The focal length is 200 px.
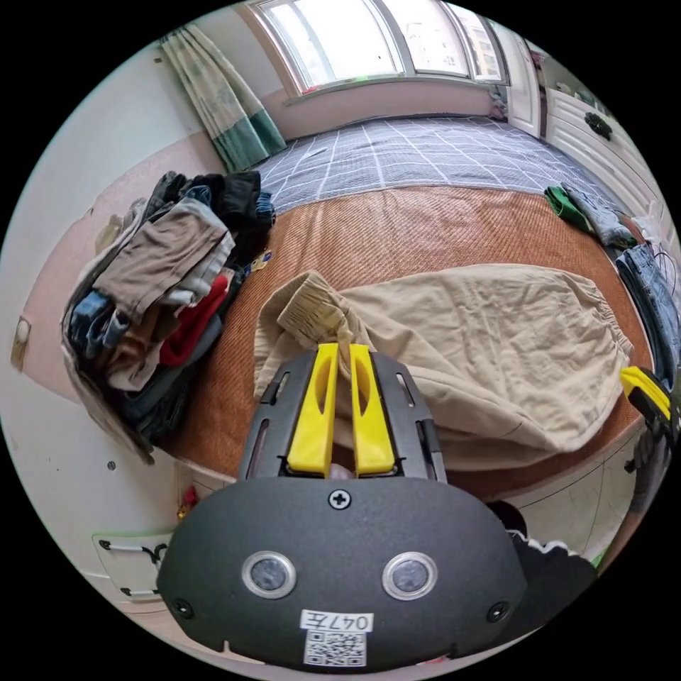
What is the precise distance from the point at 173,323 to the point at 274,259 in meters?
0.50

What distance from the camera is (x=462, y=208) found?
68.0 cm

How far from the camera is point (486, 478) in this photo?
332mm

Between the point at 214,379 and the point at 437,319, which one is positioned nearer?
the point at 437,319

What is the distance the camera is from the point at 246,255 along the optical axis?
2.860ft

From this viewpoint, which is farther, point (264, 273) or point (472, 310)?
point (264, 273)

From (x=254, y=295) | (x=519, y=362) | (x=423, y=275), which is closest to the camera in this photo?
(x=519, y=362)

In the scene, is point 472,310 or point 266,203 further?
point 266,203

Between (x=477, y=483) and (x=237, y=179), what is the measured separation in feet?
4.66

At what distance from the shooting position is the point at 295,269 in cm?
73.3

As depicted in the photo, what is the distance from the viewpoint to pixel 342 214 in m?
0.83

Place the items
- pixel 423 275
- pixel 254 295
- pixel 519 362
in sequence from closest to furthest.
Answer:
pixel 519 362, pixel 423 275, pixel 254 295

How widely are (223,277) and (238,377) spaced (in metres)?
0.37

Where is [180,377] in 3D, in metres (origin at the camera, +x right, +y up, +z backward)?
(-0.572, -0.110, -0.563)

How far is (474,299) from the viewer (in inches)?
17.75

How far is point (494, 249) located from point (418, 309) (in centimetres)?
46.6

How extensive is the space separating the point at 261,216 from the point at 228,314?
0.49 metres

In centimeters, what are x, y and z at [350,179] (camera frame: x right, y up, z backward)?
(4.6, 104.9, -99.6)

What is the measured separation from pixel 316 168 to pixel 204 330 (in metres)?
1.58

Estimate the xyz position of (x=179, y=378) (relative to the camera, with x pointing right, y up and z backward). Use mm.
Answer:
(-573, -112, -556)

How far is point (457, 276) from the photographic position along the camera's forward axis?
0.48 m

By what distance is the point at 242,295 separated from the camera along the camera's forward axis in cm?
75.0

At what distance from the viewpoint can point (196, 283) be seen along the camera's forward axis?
0.45m
